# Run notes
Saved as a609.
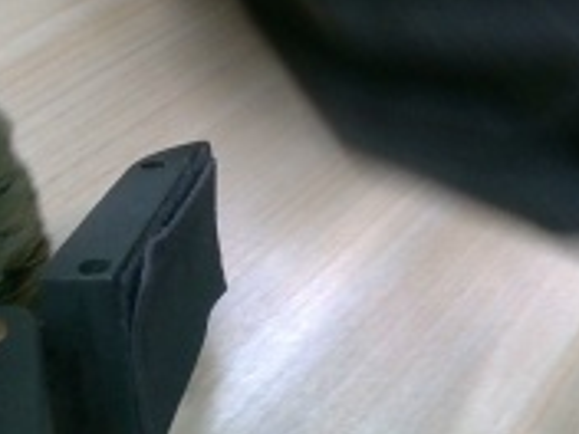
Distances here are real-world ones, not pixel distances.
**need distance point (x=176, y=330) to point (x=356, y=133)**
Approx. 7.7 centimeters

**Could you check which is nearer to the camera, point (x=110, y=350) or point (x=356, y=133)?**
Point (x=110, y=350)

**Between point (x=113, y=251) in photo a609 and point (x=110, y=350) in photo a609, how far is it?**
Approx. 1.0 centimeters

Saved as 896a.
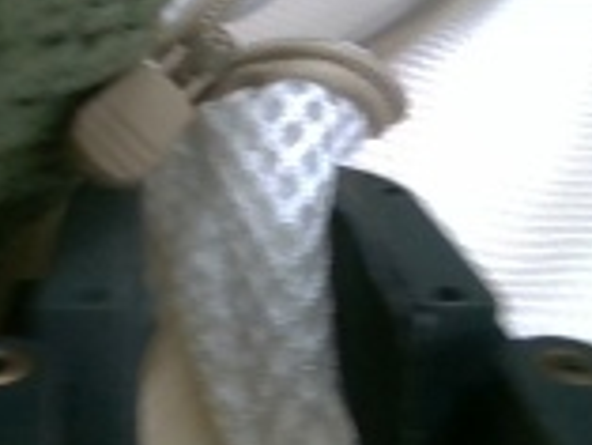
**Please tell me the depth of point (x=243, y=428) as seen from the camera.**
Approx. 9.3 centimeters

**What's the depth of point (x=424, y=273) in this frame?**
Approx. 8.0 centimeters

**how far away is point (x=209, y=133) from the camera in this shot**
Approx. 9.9 centimeters

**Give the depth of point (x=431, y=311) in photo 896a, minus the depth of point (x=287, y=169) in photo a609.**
-7.1 centimeters

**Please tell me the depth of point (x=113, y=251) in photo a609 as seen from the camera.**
Approx. 7.7 centimeters

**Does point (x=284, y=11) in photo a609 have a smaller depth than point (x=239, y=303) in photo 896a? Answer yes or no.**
No

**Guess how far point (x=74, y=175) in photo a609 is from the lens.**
Approx. 13.9 centimeters

